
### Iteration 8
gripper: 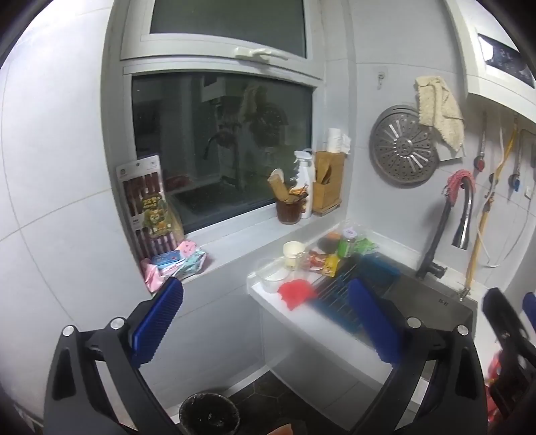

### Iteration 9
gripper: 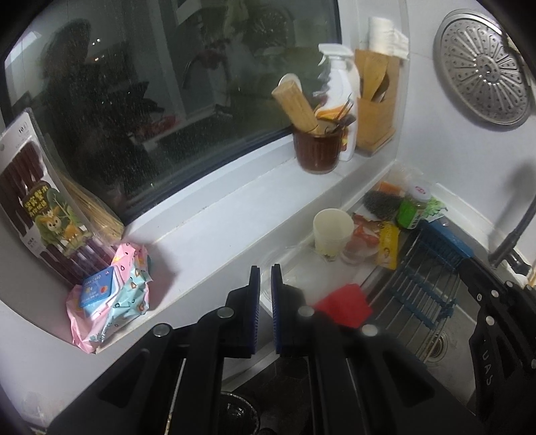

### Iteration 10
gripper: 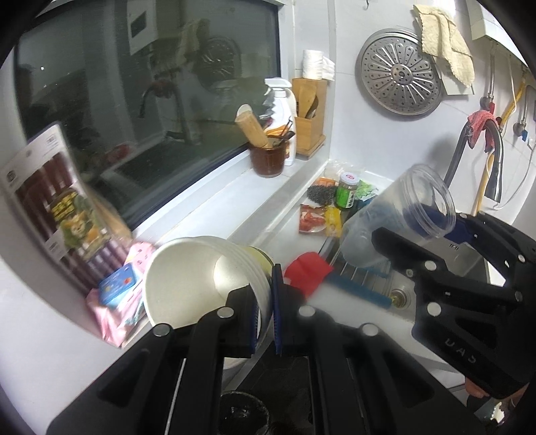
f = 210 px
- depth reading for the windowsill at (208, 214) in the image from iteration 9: 14 inches
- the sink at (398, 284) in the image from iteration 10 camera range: 25 inches
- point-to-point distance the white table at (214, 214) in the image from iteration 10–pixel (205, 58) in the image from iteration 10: 15 inches
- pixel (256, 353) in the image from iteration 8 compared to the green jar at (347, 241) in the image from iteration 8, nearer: The green jar at (347, 241) in the image from iteration 8
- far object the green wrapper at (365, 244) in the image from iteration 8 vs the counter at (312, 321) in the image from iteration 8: The green wrapper
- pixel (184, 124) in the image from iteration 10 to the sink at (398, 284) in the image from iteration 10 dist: 34 inches
